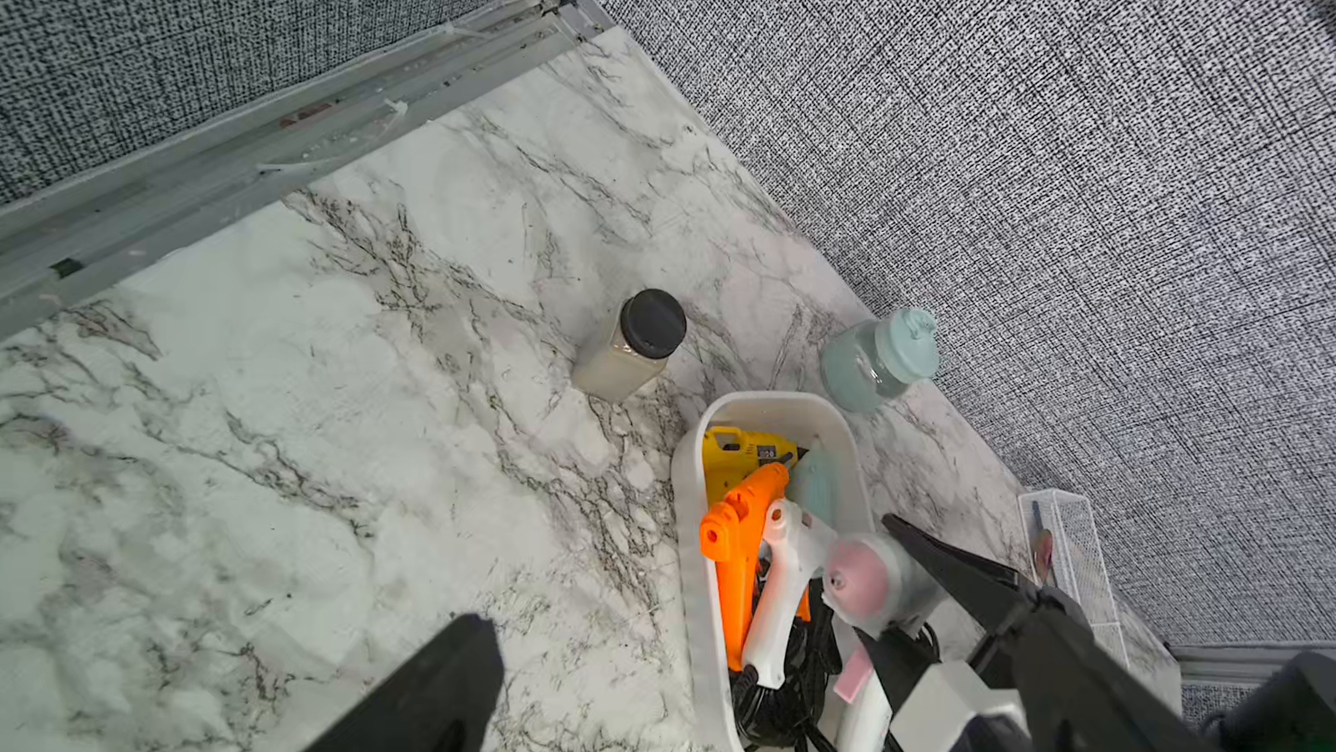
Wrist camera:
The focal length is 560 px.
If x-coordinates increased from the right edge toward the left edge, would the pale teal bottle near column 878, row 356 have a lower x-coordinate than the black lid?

yes

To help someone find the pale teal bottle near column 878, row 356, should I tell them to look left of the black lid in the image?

no

